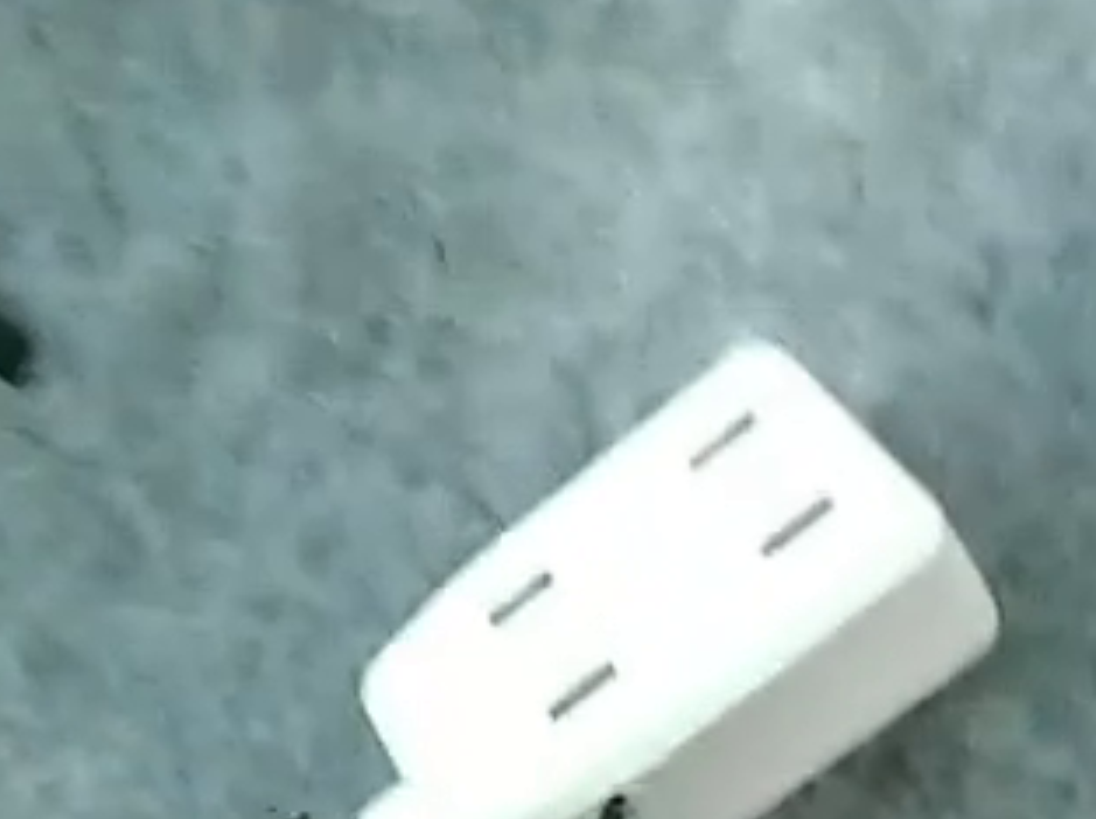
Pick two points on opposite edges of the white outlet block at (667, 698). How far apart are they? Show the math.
True size ≈ 3.4 cm
Opposite edges: (523, 518), (759, 813)
Size in pixels = sqrt((759 - 523)^2 + (813 - 518)^2) = 378 px
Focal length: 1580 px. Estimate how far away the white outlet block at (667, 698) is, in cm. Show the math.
Depth = focal length * true size / size in pixels = 1580 * 3.4 / 378 = 14.2 cm
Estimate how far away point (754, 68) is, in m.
0.15
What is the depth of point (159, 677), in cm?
16.0
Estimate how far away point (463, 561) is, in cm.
15.4
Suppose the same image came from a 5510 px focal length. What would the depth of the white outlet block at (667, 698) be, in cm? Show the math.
Depth = focal length * true size / size in pixels = 5510 * 3.4 / 378 = 49.6 cm
